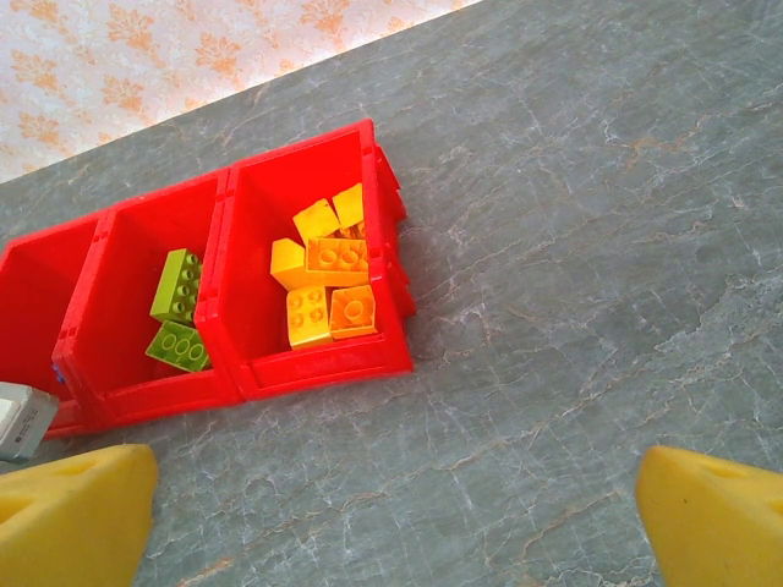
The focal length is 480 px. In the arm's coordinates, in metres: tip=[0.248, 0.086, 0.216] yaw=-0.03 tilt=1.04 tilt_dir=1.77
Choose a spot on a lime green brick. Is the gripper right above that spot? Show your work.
Lime green brick: pixel (180, 278)
Spot straight below the gripper: (532, 539)
Gap right in the image ≈ -0.257 m
Gap up in the image ≈ 0.199 m
Image right, in the arm's axes = (cos(yaw), sin(yaw)) = (cos(-0.03), sin(-0.03)) = (1.000, -0.030)
Image up, in the arm's axes = (-sin(yaw), cos(yaw)) = (0.030, 1.000)
Move = gap right · image right + gap up · image up = -0.257 · (1.000, -0.030) + 0.199 · (0.030, 1.000) = (-0.251, 0.207) m
New position = tip + move = (0.248, 0.086) + (-0.251, 0.207) = (-0.003, 0.293) m
Distance to move = √((-0.251)² + 0.207²) = 0.325 m
Lined up (within 0.02 m)? 0.325 ≥ 0.02, so no
